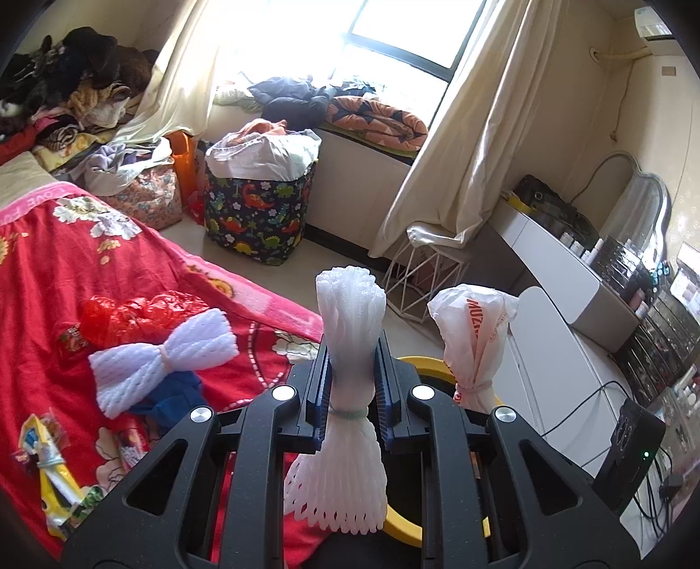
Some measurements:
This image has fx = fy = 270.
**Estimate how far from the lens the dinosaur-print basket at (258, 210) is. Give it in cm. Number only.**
106.9

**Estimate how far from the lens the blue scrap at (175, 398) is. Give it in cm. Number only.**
17.9

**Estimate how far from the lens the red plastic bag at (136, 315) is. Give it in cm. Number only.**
20.4

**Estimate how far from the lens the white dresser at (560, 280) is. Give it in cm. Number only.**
58.7

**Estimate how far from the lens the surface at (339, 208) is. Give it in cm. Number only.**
146.9

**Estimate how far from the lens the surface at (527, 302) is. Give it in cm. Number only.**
71.3

